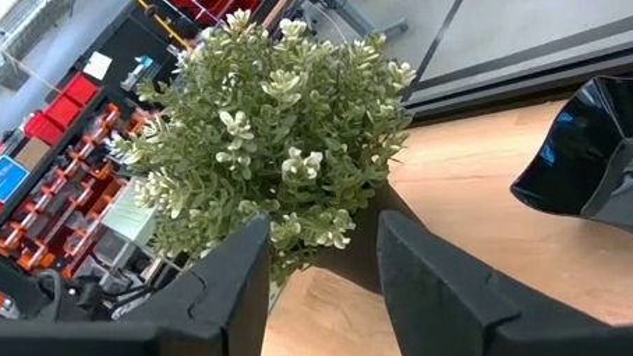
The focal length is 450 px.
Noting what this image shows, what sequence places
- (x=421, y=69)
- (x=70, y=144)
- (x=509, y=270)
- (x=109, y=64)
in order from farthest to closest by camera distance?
(x=109, y=64), (x=421, y=69), (x=70, y=144), (x=509, y=270)

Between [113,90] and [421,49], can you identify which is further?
[421,49]

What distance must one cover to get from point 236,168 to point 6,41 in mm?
3907

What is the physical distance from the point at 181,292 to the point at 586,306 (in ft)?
0.778

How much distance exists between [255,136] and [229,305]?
0.187 meters

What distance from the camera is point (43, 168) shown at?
6.533 ft

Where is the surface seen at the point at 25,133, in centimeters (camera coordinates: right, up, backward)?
(-134.1, 20.4, -194.9)

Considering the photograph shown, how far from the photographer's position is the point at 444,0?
2770mm

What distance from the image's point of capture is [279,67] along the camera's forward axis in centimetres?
25.6

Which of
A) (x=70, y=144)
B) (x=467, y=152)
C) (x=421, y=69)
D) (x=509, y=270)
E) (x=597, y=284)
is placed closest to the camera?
(x=597, y=284)

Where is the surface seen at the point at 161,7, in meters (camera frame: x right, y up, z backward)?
(-1.224, 1.338, -3.377)

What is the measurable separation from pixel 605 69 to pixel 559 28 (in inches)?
68.49

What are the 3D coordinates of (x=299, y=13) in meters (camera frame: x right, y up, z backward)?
(-0.127, 1.155, -3.106)

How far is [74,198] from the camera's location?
6.757 feet

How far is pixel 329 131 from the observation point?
25.2 centimetres

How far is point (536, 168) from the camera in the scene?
0.268m

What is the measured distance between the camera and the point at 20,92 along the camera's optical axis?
3.336m

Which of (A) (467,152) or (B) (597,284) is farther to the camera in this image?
(A) (467,152)

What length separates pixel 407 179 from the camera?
0.417 metres

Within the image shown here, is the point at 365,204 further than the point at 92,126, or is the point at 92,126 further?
the point at 92,126

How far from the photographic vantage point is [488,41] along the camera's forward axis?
2127 mm

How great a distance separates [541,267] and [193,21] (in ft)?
11.629

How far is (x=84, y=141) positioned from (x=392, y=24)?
84.47 inches
